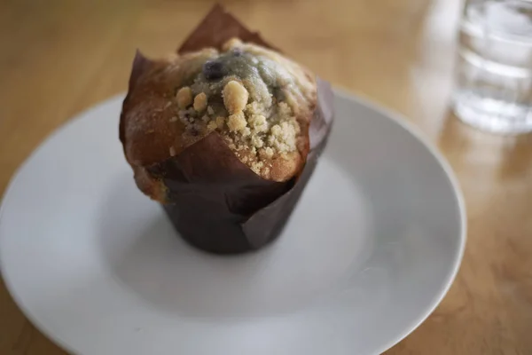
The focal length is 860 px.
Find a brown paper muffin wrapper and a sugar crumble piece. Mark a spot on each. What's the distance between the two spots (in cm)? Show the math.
Brown paper muffin wrapper: at (226, 180), depth ≈ 32.6 cm
Sugar crumble piece: at (235, 97), depth ≈ 32.7 cm
Difference across the image ≈ 3.2 cm
Depth difference = 32.7 − 32.6 = 0.1 cm
Distance = √(difference across the image² + depth difference²) = √(3.2² + 0.1²) = 3.2 cm
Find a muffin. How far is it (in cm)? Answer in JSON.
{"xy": [222, 136], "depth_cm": 32.9}
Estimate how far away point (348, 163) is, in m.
0.408
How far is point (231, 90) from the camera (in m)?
0.327
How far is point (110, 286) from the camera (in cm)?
33.9
